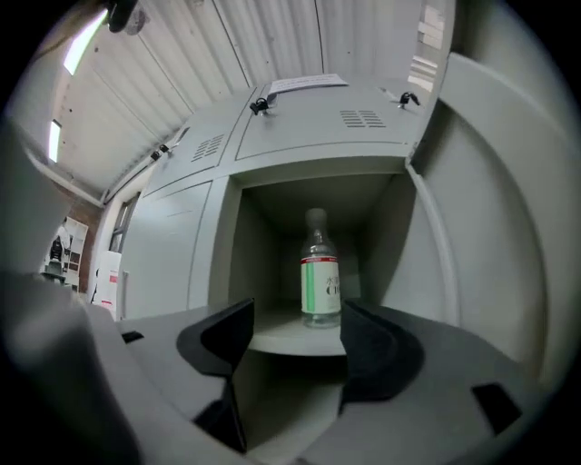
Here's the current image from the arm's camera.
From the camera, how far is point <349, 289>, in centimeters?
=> Roughly 45.1 cm
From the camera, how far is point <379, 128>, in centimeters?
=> Roughly 16.3 cm
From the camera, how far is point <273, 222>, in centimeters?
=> Roughly 39.0 cm
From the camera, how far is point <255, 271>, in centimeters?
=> Roughly 28.5 cm
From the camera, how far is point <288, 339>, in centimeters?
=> Roughly 14.1 cm
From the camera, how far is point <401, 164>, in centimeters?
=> Roughly 14.5 cm
